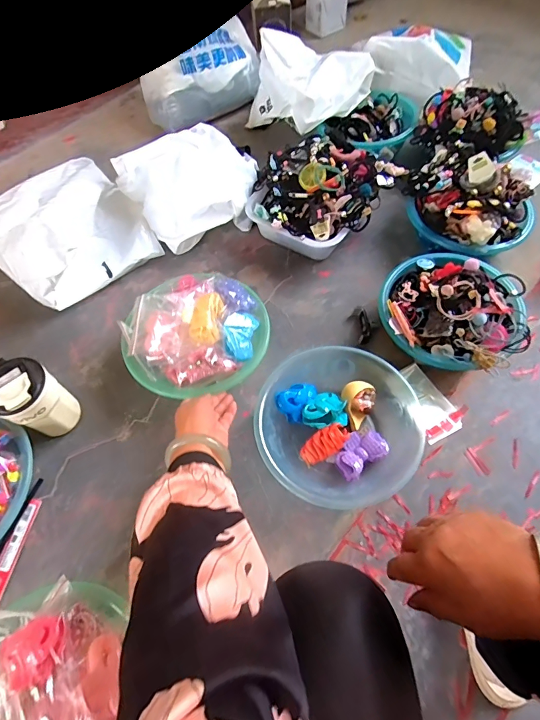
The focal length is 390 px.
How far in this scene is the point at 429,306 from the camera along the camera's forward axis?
0.613 metres

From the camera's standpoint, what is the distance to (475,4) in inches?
54.46

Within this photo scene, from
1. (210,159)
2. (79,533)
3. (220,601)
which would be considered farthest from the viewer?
(210,159)

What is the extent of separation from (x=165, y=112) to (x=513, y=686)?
1320mm

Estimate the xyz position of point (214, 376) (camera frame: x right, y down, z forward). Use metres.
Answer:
(-0.086, 0.026, 0.598)

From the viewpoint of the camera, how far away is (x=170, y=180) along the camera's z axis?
31.12 inches

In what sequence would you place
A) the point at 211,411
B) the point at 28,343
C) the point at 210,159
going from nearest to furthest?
the point at 211,411 < the point at 28,343 < the point at 210,159

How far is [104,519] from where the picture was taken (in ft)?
1.877

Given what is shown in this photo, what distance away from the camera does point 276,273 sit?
0.802 m

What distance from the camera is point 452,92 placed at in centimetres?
81.6

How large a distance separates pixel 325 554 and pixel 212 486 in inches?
10.57

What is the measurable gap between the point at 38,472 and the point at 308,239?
1.976 ft

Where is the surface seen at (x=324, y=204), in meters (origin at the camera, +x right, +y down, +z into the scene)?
(0.100, -0.283, 0.713)

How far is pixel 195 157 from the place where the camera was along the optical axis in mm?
832

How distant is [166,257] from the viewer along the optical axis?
81.3 centimetres

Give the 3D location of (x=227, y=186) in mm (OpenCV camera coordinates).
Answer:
(-88, -364, 818)

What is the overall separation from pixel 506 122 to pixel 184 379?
81.6 centimetres

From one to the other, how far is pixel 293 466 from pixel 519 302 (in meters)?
0.455

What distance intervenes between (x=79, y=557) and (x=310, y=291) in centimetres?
58.1

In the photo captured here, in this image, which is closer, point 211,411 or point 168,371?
point 211,411

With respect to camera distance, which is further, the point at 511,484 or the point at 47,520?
the point at 511,484

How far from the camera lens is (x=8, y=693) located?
40.9 cm

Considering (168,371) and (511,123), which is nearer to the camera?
(168,371)
